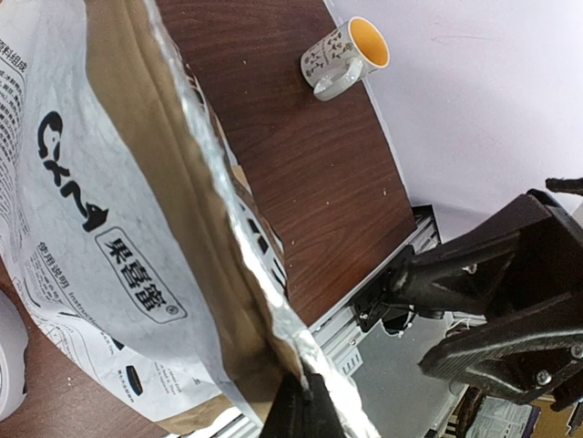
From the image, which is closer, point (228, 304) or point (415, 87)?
point (228, 304)

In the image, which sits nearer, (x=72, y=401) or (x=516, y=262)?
(x=516, y=262)

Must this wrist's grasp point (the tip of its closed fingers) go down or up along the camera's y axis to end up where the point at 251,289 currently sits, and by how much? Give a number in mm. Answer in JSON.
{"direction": "up", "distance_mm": 38}

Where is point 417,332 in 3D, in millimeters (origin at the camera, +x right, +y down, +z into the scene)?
(250, 221, 595)

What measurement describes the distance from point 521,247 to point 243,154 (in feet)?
1.11

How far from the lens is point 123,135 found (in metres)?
0.06

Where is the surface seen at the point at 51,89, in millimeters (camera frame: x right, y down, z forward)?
(-70, -39, 61)

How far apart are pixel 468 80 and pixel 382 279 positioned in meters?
0.40

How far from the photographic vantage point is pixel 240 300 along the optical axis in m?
0.08

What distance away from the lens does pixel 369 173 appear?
534 mm

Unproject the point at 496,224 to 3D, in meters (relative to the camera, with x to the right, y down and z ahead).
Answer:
(0.083, -0.002, 0.112)

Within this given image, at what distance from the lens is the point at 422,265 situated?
109 mm

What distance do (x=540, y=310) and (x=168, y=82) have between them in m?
0.13

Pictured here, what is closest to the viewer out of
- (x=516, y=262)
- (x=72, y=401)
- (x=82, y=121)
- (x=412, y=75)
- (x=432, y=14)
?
(x=82, y=121)

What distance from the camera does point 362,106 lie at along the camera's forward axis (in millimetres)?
541

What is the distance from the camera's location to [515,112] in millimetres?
424

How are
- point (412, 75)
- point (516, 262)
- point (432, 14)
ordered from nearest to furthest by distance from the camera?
point (516, 262) → point (432, 14) → point (412, 75)

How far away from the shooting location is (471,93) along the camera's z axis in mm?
466

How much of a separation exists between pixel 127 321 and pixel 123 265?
0.085 feet

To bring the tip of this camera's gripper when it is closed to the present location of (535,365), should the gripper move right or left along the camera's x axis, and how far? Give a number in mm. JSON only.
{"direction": "right", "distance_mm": 101}

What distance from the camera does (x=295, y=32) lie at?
1.499ft

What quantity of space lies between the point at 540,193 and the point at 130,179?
18.6cm

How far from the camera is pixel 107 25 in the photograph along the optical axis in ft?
0.17

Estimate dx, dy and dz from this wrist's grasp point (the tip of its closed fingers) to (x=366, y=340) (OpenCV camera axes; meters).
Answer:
(0.114, 0.141, 0.405)

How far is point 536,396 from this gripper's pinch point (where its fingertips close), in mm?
111

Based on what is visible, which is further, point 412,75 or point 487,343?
point 412,75

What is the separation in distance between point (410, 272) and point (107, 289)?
109 mm
